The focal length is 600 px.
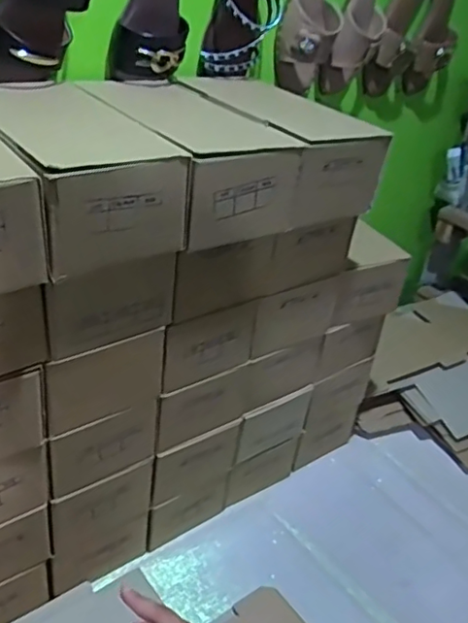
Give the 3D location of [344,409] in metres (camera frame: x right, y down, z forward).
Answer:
(0.187, 0.167, 1.031)

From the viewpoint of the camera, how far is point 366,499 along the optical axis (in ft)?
3.347

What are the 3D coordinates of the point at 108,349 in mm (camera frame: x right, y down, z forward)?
(-132, 40, 627)

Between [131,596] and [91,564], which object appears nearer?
[131,596]

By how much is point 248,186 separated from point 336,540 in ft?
1.946

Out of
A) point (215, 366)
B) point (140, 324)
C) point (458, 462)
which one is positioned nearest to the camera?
point (140, 324)

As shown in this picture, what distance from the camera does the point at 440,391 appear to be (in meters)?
1.179

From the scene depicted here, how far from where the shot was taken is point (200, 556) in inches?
34.85

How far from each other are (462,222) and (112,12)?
36.89 inches

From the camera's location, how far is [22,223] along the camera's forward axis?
0.475 meters

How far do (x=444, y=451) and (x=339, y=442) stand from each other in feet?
0.643

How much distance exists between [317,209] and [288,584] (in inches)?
20.87

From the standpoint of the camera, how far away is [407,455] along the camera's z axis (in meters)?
1.110

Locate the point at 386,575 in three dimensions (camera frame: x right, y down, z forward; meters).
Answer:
(0.227, 0.394, 0.905)

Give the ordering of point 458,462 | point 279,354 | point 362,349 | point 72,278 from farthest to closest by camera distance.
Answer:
point 458,462 → point 362,349 → point 279,354 → point 72,278

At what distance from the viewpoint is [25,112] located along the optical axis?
61.4 centimetres

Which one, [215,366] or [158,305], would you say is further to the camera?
[215,366]

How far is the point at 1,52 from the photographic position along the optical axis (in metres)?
0.655

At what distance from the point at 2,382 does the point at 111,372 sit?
0.120 m

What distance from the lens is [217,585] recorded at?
0.848m

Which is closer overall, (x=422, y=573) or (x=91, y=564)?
(x=91, y=564)

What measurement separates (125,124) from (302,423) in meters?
0.567

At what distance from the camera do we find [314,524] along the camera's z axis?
95.4cm
